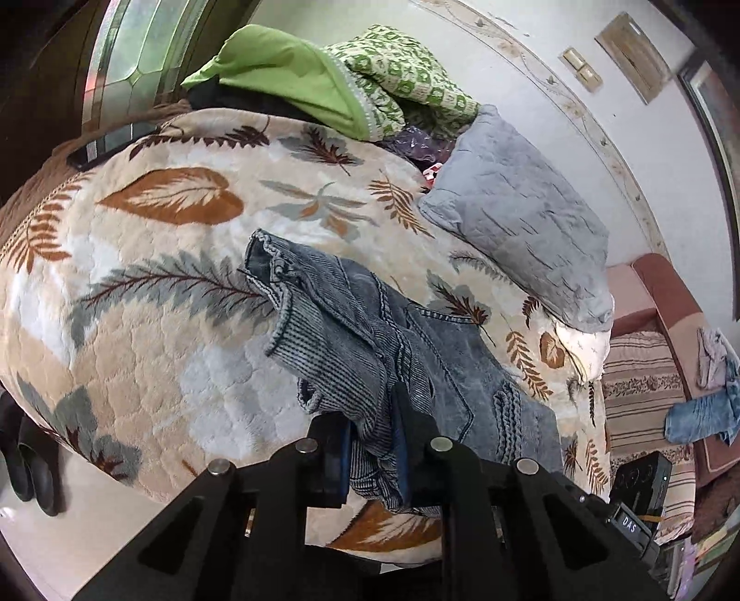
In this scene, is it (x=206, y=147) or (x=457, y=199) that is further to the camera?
(x=457, y=199)

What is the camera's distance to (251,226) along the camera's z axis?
270mm

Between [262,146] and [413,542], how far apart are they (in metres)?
0.56

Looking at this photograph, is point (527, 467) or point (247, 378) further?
point (247, 378)

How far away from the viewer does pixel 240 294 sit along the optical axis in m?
0.22

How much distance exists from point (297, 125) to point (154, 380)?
17.78 inches

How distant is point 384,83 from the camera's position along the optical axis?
1.477 feet

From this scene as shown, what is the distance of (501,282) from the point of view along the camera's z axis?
0.58 m

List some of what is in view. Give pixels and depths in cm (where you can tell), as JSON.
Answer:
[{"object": "leaf-patterned blanket", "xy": [162, 300], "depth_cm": 18.0}, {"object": "grey pillow", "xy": [522, 217], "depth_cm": 53.4}, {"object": "blue garment", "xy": [703, 411]}]

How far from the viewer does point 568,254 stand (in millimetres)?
568

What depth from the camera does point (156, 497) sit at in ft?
0.43

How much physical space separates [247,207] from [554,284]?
0.66 meters

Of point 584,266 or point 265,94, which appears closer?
point 265,94

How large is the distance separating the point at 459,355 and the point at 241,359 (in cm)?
23.7

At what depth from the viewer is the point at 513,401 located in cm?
32.7

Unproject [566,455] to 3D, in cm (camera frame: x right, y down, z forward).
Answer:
(35.9, 24.9, 37.9)

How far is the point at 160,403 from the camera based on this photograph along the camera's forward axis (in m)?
0.15

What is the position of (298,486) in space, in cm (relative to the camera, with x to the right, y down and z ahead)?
(-1.8, 4.2, 6.1)
